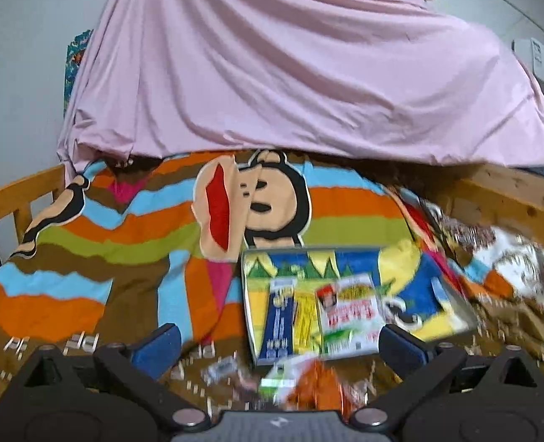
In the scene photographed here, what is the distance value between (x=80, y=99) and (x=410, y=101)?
0.876 m

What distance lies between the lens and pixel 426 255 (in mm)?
535

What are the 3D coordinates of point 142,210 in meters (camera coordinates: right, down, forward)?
(-0.261, -0.025, 0.589)

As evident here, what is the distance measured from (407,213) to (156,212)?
563 mm

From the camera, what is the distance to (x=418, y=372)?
0.071m

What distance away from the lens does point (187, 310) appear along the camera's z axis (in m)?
0.394

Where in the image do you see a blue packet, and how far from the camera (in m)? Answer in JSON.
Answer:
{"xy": [280, 323], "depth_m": 0.397}

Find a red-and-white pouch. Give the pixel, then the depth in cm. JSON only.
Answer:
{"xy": [347, 317], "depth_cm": 40.1}

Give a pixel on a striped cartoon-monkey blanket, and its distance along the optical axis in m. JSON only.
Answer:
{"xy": [144, 229], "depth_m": 0.546}

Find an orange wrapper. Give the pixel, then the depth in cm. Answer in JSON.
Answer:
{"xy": [318, 388], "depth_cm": 28.6}

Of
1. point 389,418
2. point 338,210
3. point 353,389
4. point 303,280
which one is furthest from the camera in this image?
point 338,210

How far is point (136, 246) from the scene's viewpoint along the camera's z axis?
50.4 cm

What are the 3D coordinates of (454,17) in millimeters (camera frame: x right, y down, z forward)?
(533, -631, 664)

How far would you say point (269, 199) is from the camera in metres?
0.650

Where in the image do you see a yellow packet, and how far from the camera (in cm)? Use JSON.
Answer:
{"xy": [306, 317], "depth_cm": 42.0}

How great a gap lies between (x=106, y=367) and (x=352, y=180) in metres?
0.718

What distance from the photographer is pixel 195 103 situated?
0.793m

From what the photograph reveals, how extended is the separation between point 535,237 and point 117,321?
79.4cm

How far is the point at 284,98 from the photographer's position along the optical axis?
777 mm

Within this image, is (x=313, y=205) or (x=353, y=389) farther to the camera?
(x=313, y=205)

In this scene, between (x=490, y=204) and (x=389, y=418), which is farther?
(x=490, y=204)

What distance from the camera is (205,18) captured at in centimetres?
76.9
